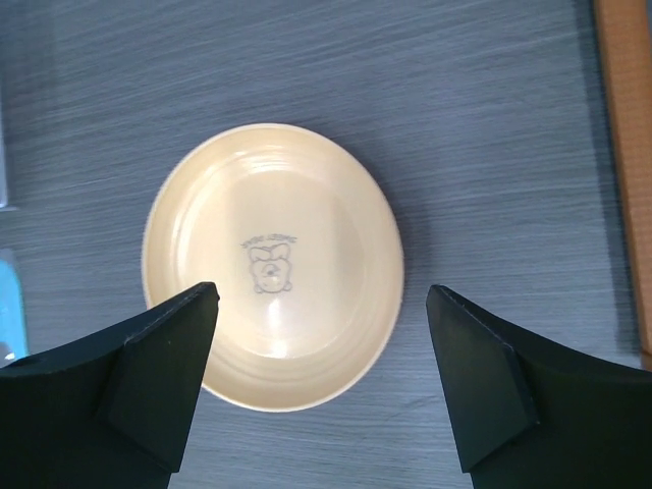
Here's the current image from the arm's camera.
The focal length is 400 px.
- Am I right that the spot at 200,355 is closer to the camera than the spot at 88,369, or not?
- No.
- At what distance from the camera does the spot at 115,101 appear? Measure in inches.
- Maybe 13.5 inches.
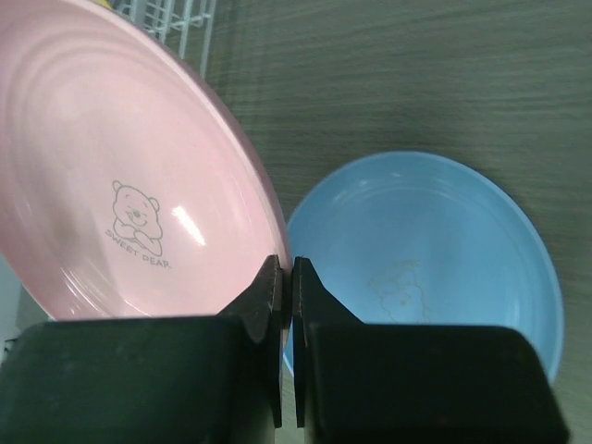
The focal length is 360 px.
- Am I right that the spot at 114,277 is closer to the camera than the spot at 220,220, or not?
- No.
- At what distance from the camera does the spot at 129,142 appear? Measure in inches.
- Maybe 6.4 inches.
